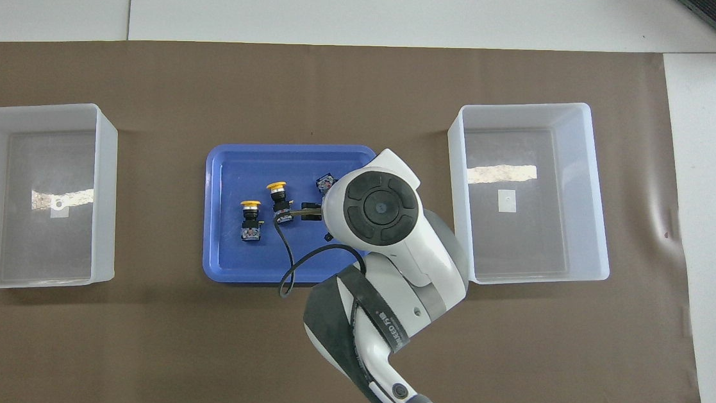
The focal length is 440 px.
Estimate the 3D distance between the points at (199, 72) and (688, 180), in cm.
103.0
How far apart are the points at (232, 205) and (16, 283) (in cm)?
44.1
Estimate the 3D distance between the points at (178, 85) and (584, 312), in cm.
93.6
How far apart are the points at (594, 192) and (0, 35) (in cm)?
122.8
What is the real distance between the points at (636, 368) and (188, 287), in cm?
88.1
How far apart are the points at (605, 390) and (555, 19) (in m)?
0.77
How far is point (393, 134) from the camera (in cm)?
90.0
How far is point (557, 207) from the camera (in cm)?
88.7
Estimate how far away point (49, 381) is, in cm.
82.1
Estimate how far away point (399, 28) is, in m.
0.94
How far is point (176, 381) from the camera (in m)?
0.83
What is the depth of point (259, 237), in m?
0.85
